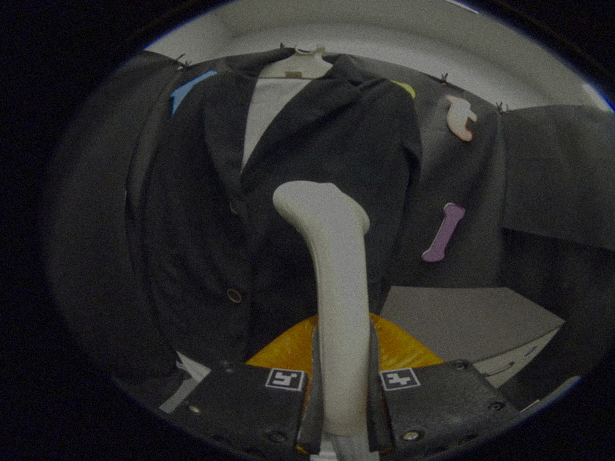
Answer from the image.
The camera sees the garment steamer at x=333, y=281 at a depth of 11.6 centimeters.
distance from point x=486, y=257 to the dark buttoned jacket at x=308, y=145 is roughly 96.1 centimeters
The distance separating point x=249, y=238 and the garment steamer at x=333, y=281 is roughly 14.3 centimeters.
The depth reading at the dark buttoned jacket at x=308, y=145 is 23.0 centimeters.
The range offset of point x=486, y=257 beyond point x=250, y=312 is 45.5 centimeters.
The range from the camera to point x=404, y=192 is 23.7 centimeters.
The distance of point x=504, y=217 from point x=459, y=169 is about 35.0 centimeters.
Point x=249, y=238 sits 23.2 centimeters from the camera.
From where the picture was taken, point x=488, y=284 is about 68.8 centimeters away.
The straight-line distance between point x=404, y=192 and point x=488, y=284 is 92.3 centimeters.
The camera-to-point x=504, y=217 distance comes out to 63.2 centimeters.
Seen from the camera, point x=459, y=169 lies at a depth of 65.5 centimeters.
